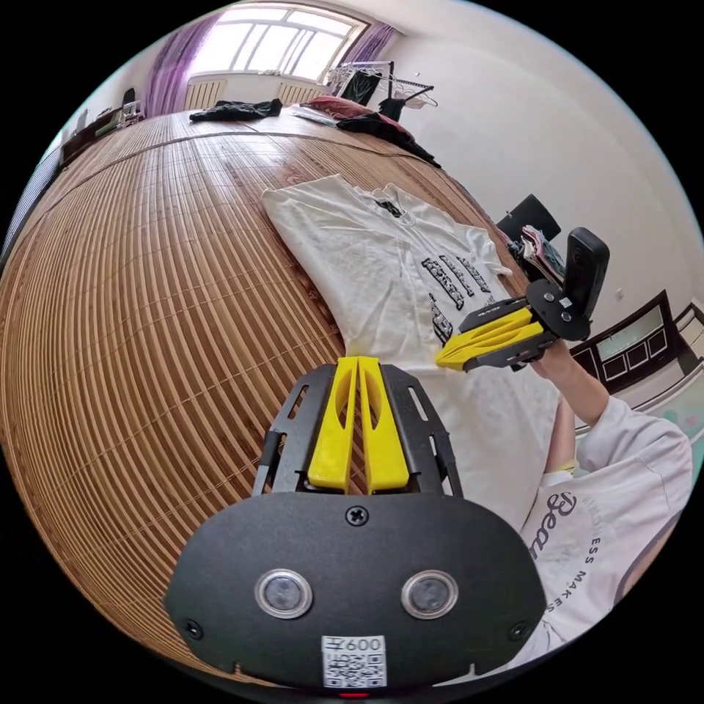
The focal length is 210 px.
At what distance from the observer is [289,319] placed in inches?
12.39

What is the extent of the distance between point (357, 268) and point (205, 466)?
0.423 meters

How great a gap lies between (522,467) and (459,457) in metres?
0.334

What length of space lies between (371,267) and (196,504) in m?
0.509

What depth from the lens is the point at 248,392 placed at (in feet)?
0.821

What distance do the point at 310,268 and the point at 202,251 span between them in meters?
0.205

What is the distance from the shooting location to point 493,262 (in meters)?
0.878

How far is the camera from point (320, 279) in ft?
1.171

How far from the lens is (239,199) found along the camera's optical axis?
1.140ft

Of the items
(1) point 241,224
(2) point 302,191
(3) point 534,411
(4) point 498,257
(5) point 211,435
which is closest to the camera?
(5) point 211,435

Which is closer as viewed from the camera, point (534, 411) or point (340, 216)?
point (340, 216)

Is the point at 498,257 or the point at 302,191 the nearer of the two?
the point at 302,191

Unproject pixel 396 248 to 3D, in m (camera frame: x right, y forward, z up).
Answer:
(0.108, 0.494, 0.293)

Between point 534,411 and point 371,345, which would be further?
point 534,411

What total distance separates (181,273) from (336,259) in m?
0.289

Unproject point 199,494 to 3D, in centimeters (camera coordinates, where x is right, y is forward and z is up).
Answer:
(-18.9, 17.4, -16.2)

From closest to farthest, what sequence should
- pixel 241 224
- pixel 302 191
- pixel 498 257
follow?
pixel 241 224 → pixel 302 191 → pixel 498 257

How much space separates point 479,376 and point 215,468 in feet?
1.855

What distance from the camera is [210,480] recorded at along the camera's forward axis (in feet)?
0.616

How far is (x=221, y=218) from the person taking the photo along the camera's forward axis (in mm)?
313

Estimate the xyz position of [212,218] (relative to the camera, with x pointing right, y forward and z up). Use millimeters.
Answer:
(-293, 304, 292)

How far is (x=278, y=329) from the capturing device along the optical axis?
0.986 ft

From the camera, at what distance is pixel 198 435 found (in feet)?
0.659
